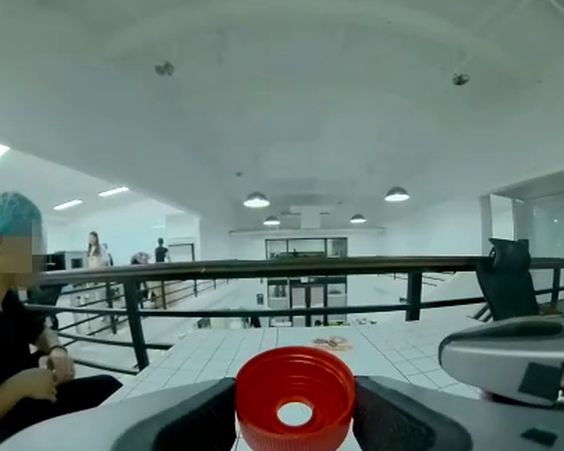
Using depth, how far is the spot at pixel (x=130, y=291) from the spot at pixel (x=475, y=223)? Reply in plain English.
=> The estimated distance from the spot at pixel (x=475, y=223) to the spot at pixel (x=130, y=291) is 5.45 metres.
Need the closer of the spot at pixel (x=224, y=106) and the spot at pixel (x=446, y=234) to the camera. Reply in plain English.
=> Comparing how far the spot at pixel (x=224, y=106) and the spot at pixel (x=446, y=234) are from the camera, the nearer is the spot at pixel (x=224, y=106).
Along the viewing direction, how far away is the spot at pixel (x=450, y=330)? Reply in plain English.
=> The camera sees the spot at pixel (x=450, y=330) at a depth of 0.57 metres.
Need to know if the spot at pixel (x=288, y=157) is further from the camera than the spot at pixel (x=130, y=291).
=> yep
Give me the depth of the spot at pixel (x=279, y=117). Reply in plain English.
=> The spot at pixel (x=279, y=117) has a depth from the camera of 3.65 metres.
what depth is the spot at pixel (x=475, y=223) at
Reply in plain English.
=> The range from the camera to the spot at pixel (x=475, y=223) is 3.49 metres.
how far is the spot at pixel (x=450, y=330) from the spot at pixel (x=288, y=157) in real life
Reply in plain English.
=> The estimated distance from the spot at pixel (x=450, y=330) to the spot at pixel (x=288, y=157) is 4.67 metres.
